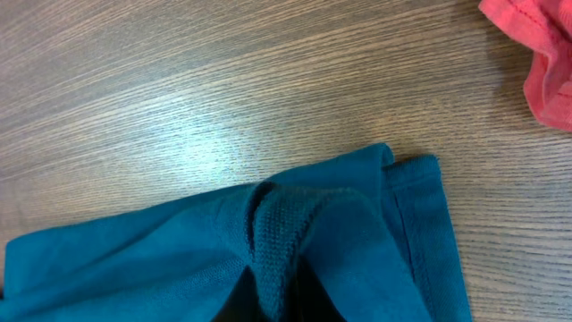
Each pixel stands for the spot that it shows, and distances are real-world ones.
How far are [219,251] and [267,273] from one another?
0.121 meters

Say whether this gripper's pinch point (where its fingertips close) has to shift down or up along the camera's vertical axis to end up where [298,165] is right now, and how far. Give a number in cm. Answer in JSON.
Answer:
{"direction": "up", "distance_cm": 3.1}

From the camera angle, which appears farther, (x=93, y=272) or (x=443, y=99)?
(x=93, y=272)

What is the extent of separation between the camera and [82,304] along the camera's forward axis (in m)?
0.229

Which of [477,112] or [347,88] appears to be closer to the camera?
[477,112]

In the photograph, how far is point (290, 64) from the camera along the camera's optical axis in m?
0.175

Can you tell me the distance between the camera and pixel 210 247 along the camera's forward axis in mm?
189

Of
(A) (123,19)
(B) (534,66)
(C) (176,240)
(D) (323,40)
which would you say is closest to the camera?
(B) (534,66)

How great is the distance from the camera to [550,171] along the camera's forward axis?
0.133m

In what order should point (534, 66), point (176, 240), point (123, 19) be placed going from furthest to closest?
point (123, 19) → point (176, 240) → point (534, 66)

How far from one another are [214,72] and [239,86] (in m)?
0.022

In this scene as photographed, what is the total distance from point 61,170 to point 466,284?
0.325 metres

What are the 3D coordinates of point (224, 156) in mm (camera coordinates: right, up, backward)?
(-40, 2, -197)

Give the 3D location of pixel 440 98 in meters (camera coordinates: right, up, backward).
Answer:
(0.080, 0.031, -0.147)

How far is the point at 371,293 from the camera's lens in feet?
0.477

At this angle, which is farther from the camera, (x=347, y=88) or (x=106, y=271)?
(x=106, y=271)

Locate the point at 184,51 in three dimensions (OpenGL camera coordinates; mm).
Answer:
(-69, 76, -203)

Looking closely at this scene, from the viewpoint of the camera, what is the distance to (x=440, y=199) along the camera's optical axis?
14.7 centimetres

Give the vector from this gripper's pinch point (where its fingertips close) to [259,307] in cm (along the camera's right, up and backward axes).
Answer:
(-0.5, 0.3, 3.3)

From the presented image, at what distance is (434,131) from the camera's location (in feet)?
0.490

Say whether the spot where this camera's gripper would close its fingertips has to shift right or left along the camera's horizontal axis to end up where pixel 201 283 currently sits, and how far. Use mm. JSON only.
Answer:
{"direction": "left", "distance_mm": 53}

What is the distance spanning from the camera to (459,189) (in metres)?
0.147

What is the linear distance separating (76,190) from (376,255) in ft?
0.851

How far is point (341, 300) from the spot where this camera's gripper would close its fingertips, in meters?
0.068

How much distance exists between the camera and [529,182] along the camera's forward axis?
0.448ft

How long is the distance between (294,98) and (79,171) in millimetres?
208

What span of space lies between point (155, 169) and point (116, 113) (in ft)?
0.192
